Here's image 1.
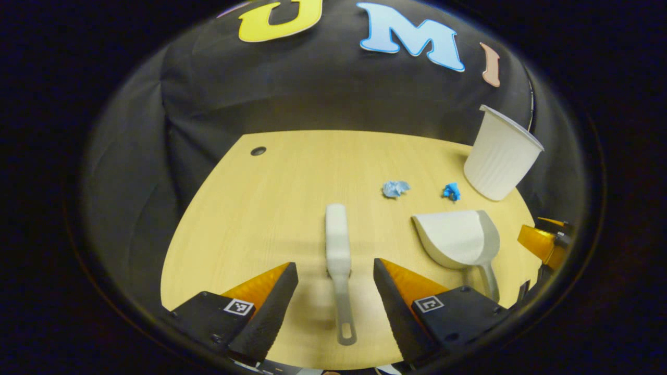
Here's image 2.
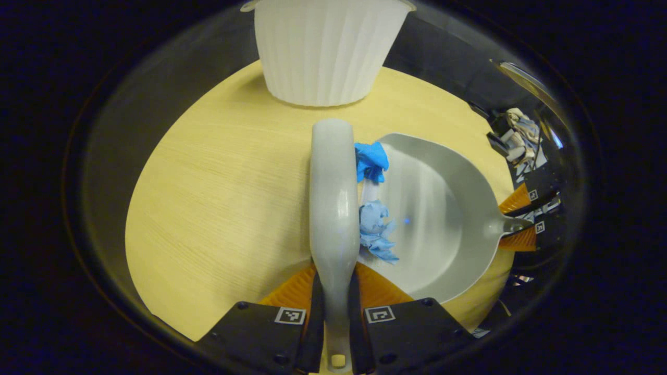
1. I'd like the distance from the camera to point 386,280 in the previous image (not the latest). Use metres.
~0.102 meters
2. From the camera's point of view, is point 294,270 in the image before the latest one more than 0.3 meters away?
no
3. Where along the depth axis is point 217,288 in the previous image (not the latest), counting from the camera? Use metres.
~0.172 meters
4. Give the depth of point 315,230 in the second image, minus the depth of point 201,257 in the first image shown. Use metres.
-0.111 meters
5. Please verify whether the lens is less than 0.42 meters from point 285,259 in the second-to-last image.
yes
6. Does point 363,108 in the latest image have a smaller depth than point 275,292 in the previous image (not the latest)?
no
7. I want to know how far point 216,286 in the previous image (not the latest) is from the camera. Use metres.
~0.175 meters
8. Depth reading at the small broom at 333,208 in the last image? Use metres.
~0.100 meters
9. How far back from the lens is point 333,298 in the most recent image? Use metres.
~0.088 meters
